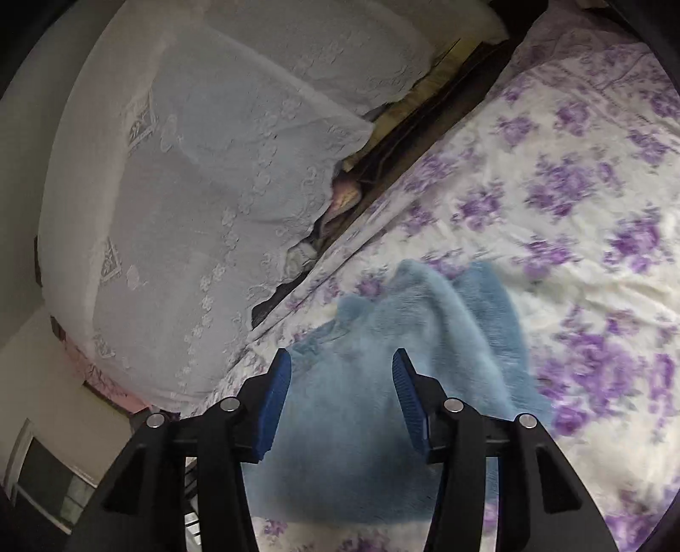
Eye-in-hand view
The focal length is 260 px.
Q: whats closer to the camera the point at (311, 105) or the point at (298, 185)
Answer in a sentence.
A: Looking at the point at (311, 105) and the point at (298, 185), what sits nearer the lens is the point at (311, 105).
Q: At which pixel can you see the garment, and how far away, in centimetres?
A: (383, 382), 19.0 cm
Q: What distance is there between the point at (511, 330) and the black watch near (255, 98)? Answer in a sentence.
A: I'd need a view that shows the black watch, and this one doesn't.
